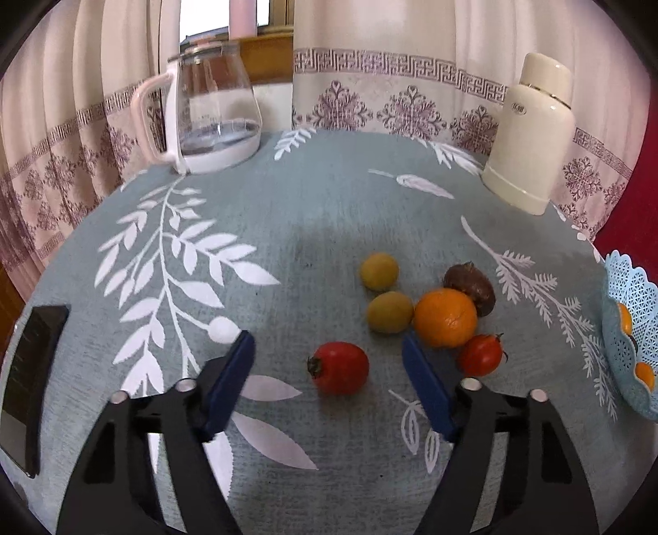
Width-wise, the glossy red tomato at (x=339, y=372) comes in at 3.0 cm.
